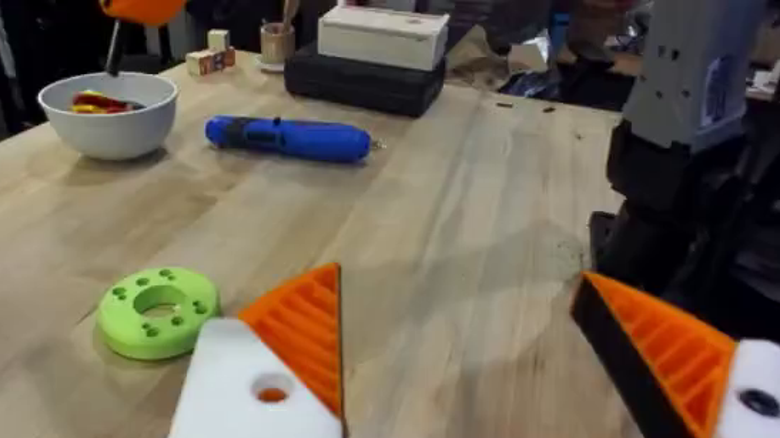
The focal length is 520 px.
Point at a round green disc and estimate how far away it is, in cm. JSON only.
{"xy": [158, 306], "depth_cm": 41.5}
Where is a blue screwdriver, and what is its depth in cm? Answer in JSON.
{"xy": [307, 140], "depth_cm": 62.9}
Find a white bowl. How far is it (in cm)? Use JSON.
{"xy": [120, 136], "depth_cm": 57.1}
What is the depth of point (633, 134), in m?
0.403
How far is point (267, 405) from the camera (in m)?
0.129
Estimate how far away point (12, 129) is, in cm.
261.0
